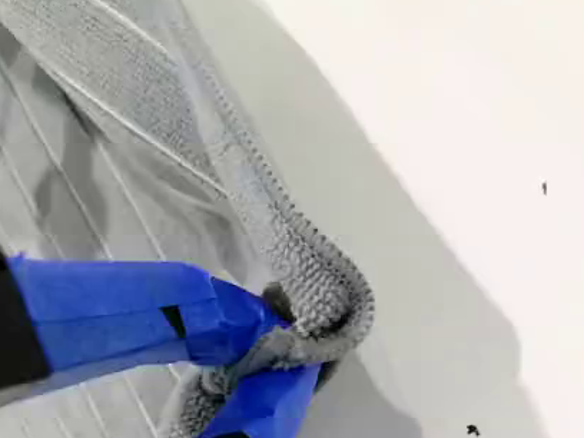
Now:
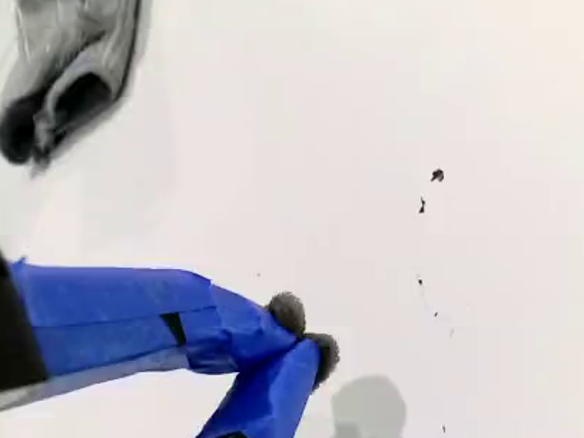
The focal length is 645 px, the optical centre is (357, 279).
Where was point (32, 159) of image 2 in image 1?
out of view
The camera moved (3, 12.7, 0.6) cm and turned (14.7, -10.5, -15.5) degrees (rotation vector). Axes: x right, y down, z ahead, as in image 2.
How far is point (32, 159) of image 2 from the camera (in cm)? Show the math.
Same point in image 1: out of view, so can't triangulate
Depth by eye ≈ 33.4 cm
